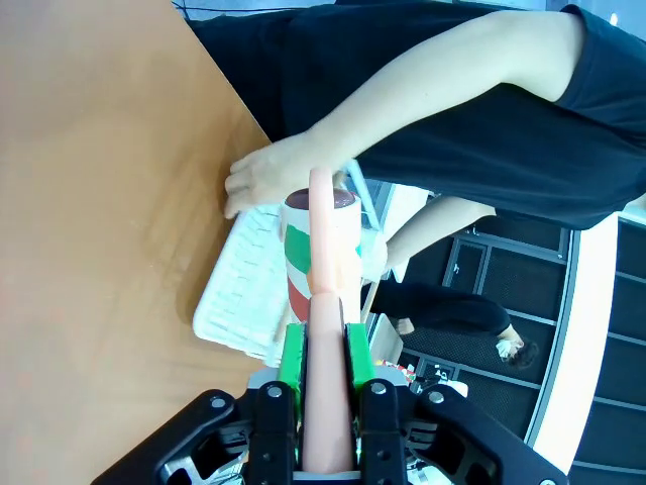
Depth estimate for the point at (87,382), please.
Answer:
From the lens, the point at (87,382) is about 33.8 cm away.
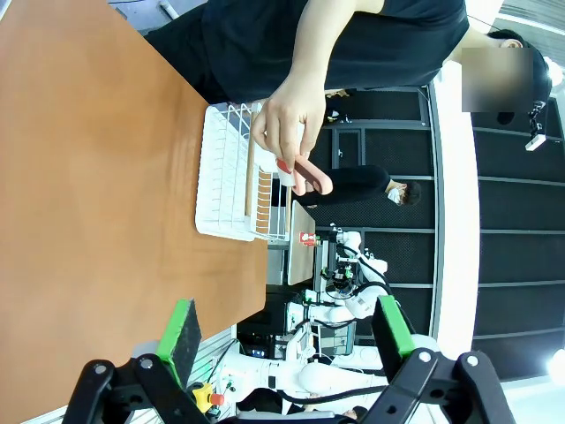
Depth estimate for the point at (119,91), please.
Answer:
From the lens, the point at (119,91) is about 43.3 cm away.
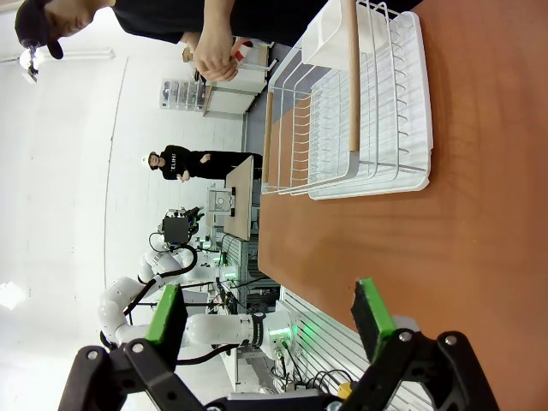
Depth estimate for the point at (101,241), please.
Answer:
From the lens, the point at (101,241) is about 325.7 cm away.
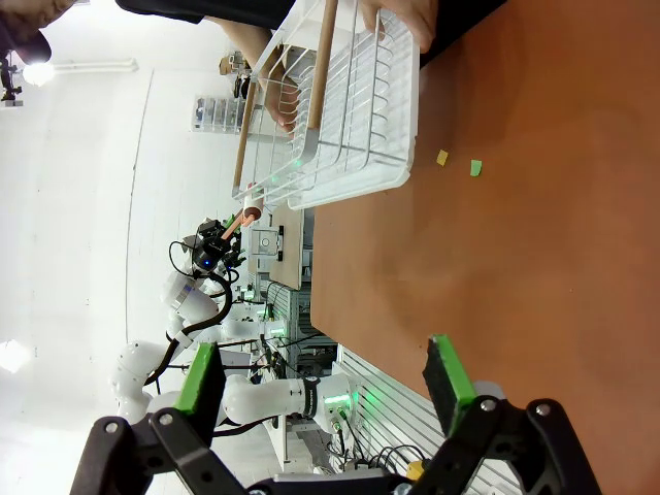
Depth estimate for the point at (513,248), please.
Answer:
From the lens, the point at (513,248) is about 43.9 cm away.
